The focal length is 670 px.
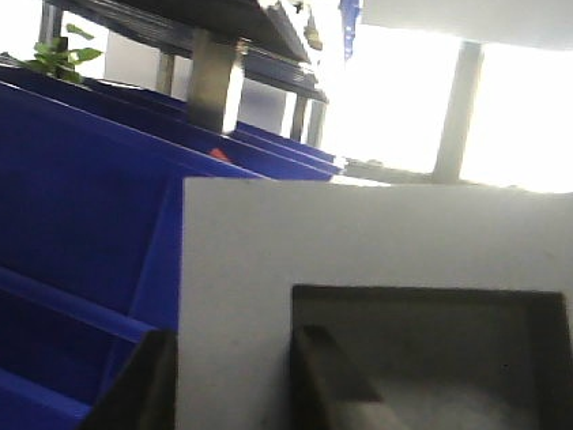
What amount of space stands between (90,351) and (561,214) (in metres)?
0.510

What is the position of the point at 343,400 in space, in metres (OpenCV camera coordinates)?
(0.008, 0.025, 0.093)

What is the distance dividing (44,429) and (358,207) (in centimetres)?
34.9

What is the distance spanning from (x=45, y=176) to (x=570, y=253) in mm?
504

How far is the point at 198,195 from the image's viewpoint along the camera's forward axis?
0.420 ft

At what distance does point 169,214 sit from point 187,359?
0.446m

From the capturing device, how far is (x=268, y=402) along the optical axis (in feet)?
0.387

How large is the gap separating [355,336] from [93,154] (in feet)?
1.520

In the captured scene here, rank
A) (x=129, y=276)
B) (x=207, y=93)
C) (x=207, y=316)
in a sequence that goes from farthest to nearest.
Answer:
(x=207, y=93) > (x=129, y=276) > (x=207, y=316)

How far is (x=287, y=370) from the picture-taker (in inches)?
4.74

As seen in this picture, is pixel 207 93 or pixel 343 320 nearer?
pixel 343 320

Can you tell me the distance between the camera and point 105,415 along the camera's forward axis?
87mm

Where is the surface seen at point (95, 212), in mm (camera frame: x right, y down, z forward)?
(-162, -1, 565)

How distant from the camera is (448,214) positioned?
13.6 centimetres

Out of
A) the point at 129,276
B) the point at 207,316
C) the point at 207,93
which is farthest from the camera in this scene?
the point at 207,93

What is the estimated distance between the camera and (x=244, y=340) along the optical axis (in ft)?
0.397

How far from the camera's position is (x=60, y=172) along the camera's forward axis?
1.848 ft

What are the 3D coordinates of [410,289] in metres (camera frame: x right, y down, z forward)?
(0.023, 0.014, 0.131)

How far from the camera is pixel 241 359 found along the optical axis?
12.0 cm

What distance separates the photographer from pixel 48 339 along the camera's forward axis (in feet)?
1.920

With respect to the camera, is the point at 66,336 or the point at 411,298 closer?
the point at 411,298

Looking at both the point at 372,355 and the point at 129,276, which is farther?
the point at 129,276

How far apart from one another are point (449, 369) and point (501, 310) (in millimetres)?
16
